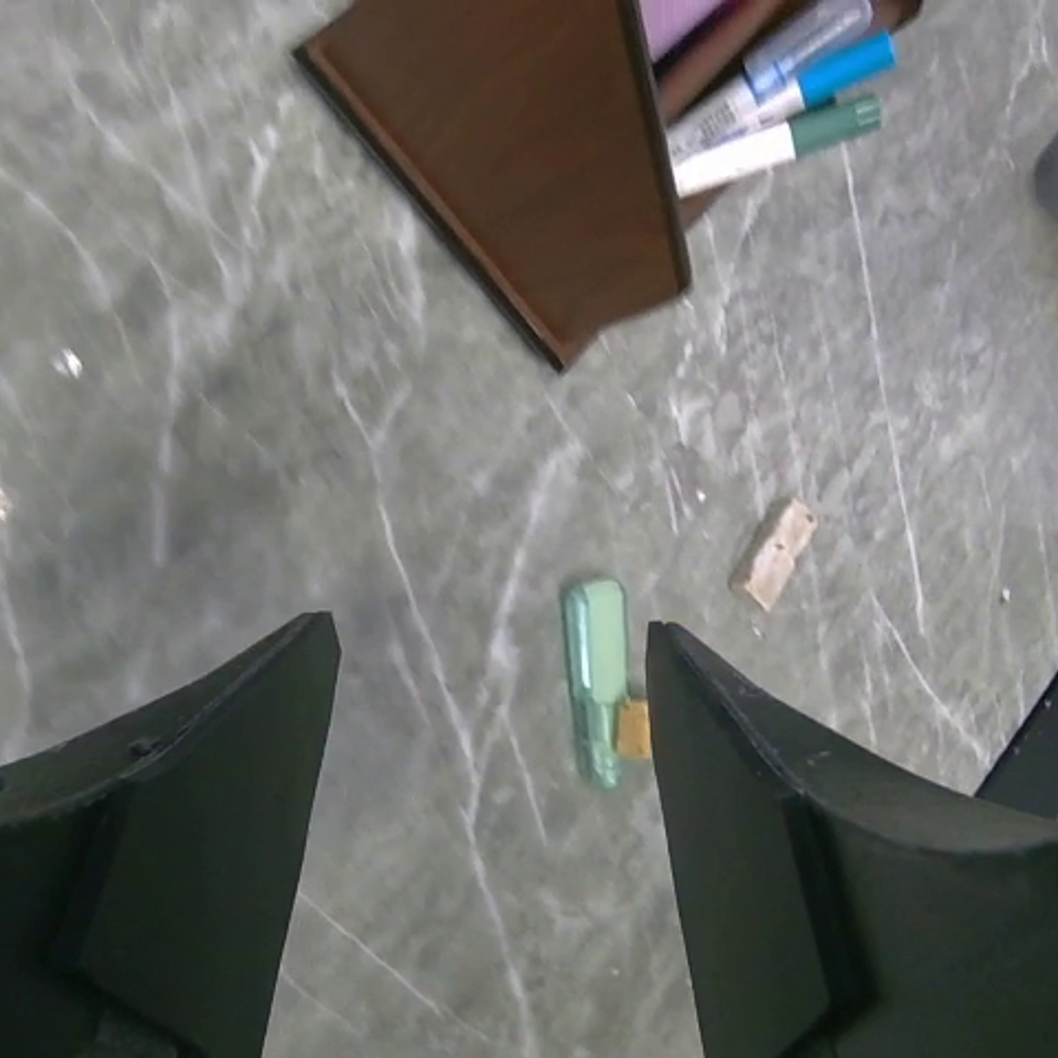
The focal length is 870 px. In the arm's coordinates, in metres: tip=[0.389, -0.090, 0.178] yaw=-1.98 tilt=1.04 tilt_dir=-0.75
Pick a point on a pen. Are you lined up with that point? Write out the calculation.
Pen: at (818, 131)
Going straight down, the gripper lands at: (267, 613)
Offset right in the picture ≈ 0.158 m
Offset up in the picture ≈ 0.169 m
Picture right, in the arm's axes = (cos(yaw), sin(yaw)) = (cos(-1.98), sin(-1.98)) = (-0.398, -0.917)
Picture up, in the arm's axes = (-sin(yaw), cos(yaw)) = (0.917, -0.398)
Move = offset right · picture right + offset up · picture up = 0.158 · (-0.398, -0.917) + 0.169 · (0.917, -0.398) = (0.092, -0.212) m
Target = tip + move = (0.389, -0.090) + (0.092, -0.212) = (0.481, -0.302) m
Length of the move = √(0.092² + (-0.212)²) = 0.231 m
Lined up (within 0.02 m)? 0.231 ≥ 0.02, so no
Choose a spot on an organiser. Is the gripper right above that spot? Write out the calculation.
Organiser: at (519, 115)
Going straight down, the gripper lands at: (267, 613)
Offset right in the picture ≈ 0.048 m
Offset up in the picture ≈ 0.149 m
Picture right, in the arm's axes = (cos(yaw), sin(yaw)) = (cos(-1.98), sin(-1.98)) = (-0.398, -0.917)
Picture up, in the arm's axes = (-sin(yaw), cos(yaw)) = (0.917, -0.398)
Move = offset right · picture right + offset up · picture up = 0.048 · (-0.398, -0.917) + 0.149 · (0.917, -0.398) = (0.118, -0.103) m
Target = tip + move = (0.389, -0.090) + (0.118, -0.103) = (0.507, -0.193) m
Length of the move = √(0.118² + (-0.103)²) = 0.157 m
Lined up (within 0.02 m)? 0.157 ≥ 0.02, so no
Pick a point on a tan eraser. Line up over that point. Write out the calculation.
Tan eraser: at (770, 560)
Going straight down, the gripper lands at: (267, 613)
Offset right in the picture ≈ 0.224 m
Offset up in the picture ≈ 0.025 m
Picture right, in the arm's axes = (cos(yaw), sin(yaw)) = (cos(-1.98), sin(-1.98)) = (-0.398, -0.917)
Picture up, in the arm's axes = (-sin(yaw), cos(yaw)) = (0.917, -0.398)
Move = offset right · picture right + offset up · picture up = 0.224 · (-0.398, -0.917) + 0.025 · (0.917, -0.398) = (-0.066, -0.215) m
Target = tip + move = (0.389, -0.090) + (-0.066, -0.215) = (0.323, -0.305) m
Length of the move = √((-0.066)² + (-0.215)²) = 0.225 m
Lined up before moving (within 0.02 m)? 0.225 ≥ 0.02, so no
